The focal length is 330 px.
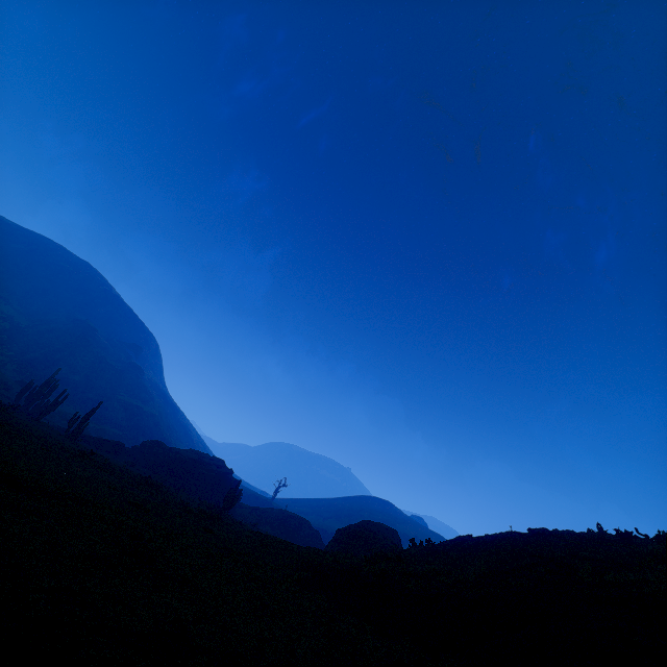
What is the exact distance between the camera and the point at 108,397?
69125 millimetres

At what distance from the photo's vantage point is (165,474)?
37.2m

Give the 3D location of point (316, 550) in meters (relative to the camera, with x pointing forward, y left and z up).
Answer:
(13.64, 0.70, -8.89)

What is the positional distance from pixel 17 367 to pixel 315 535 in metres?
59.6

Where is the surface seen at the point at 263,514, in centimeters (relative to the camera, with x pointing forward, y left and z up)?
(4816, 1016, -2611)

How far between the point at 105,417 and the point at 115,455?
3511 centimetres

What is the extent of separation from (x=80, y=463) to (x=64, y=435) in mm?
22045

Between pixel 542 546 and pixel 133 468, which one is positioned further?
pixel 133 468

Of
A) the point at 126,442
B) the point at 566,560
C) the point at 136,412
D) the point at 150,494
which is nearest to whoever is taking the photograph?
the point at 566,560

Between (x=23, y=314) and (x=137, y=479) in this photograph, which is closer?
(x=137, y=479)

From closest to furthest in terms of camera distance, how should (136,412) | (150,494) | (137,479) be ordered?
(150,494) → (137,479) → (136,412)

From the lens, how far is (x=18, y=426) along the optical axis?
17672 millimetres

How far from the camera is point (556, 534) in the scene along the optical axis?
41.8 ft

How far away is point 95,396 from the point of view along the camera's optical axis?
6694 cm

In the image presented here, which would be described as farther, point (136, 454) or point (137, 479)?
point (136, 454)

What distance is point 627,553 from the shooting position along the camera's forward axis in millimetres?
10227

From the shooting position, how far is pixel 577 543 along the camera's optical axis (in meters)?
11.4

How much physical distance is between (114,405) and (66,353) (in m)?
15.9

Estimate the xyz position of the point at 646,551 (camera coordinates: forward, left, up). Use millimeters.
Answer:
(10266, -9640, -6721)

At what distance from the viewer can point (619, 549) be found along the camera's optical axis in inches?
418

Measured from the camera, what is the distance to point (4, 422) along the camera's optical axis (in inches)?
643

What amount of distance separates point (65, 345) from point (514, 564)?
88949 millimetres

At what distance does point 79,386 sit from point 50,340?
14.1 m
